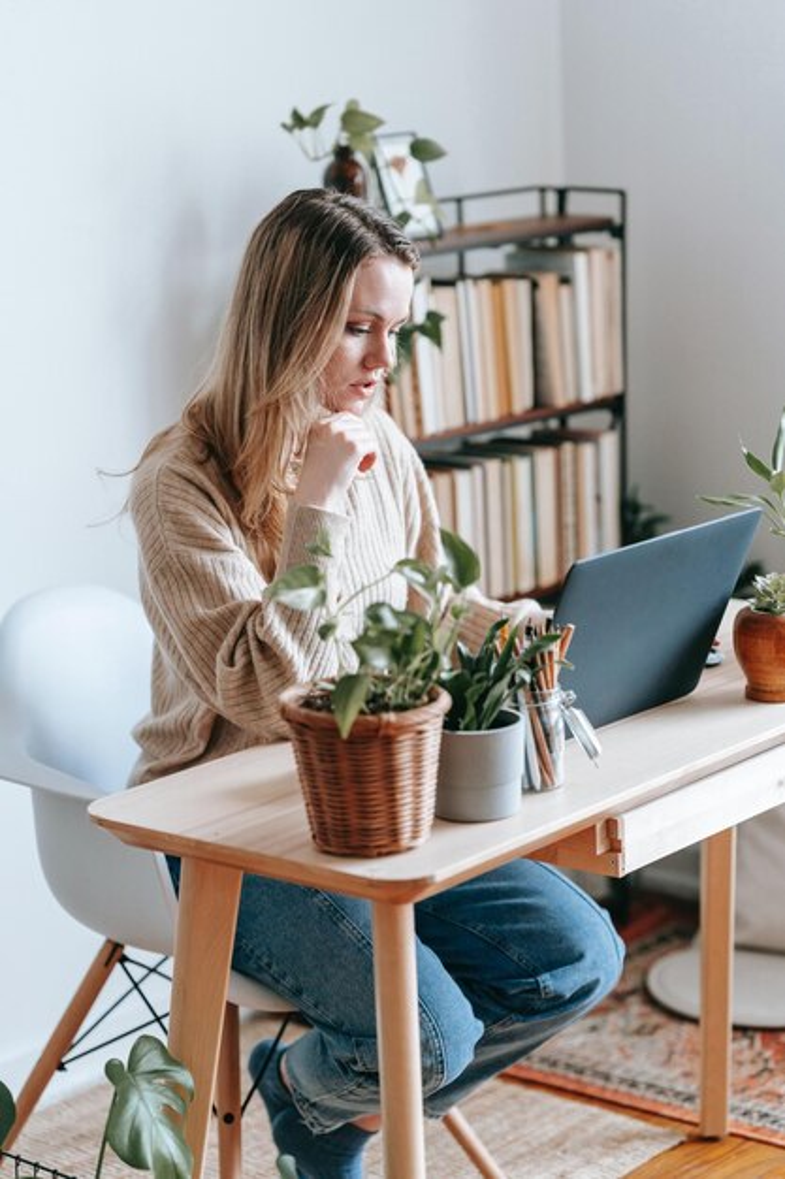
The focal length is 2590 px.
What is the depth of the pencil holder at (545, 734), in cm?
286.7
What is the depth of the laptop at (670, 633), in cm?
307.7
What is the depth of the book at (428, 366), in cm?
435.0
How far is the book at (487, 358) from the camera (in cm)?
450.2
